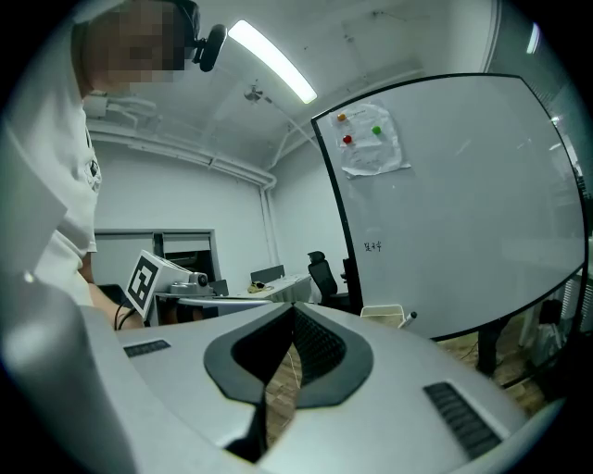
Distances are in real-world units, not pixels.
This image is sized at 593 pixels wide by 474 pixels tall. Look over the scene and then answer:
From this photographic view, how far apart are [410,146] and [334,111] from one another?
315mm

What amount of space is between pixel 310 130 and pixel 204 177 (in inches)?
82.56

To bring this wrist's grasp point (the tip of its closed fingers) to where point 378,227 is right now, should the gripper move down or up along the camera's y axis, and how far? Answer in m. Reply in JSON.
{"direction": "up", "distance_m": 0.075}

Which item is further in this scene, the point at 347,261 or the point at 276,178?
the point at 276,178

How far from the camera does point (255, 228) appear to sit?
2.687m

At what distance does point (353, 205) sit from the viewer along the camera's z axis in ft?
1.372

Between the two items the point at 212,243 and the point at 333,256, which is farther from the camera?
the point at 333,256

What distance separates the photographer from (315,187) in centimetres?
253.8

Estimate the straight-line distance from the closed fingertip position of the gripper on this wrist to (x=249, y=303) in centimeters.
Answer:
4.9

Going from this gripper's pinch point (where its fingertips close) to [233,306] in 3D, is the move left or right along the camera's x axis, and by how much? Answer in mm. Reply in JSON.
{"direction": "left", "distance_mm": 58}

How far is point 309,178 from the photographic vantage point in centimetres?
260.2

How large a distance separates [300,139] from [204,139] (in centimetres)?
185.0

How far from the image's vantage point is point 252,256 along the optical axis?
2471 millimetres

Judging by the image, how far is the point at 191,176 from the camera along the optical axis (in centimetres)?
183.6

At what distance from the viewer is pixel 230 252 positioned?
2.151 metres

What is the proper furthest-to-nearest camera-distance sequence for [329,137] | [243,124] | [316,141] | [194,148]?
[316,141], [243,124], [194,148], [329,137]

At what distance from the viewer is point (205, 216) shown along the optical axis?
1.944 m

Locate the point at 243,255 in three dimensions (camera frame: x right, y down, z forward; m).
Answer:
(-0.916, 0.357, 2.331)

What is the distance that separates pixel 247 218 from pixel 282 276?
1333mm

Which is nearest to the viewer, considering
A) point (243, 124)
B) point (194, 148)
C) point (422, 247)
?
point (422, 247)

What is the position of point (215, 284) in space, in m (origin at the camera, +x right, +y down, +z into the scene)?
(-1.098, 0.685, 1.696)

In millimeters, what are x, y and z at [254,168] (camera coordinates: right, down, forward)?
(-788, -1248, 2454)

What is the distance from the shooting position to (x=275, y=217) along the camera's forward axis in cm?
303.4

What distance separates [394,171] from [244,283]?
7.904 feet

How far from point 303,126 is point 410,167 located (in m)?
2.746

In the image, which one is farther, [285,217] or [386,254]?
[285,217]

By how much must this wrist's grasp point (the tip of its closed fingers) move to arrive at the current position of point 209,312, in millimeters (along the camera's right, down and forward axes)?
(-81, 26, 12)
